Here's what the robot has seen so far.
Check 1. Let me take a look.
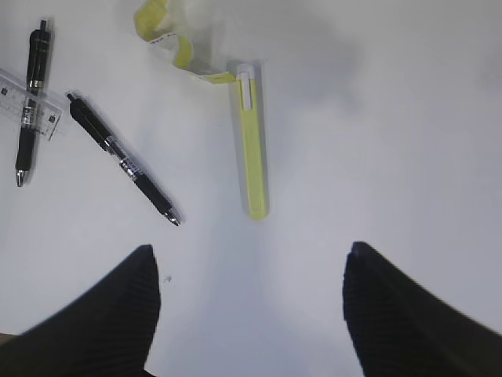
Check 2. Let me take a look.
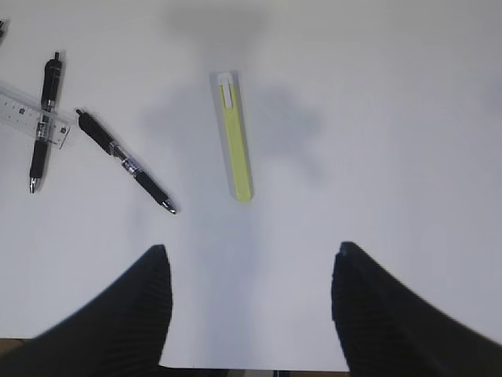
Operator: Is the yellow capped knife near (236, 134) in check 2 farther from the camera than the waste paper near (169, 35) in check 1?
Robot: Yes.
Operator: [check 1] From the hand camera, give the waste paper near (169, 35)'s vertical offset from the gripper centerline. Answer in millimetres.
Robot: Up: 45mm.
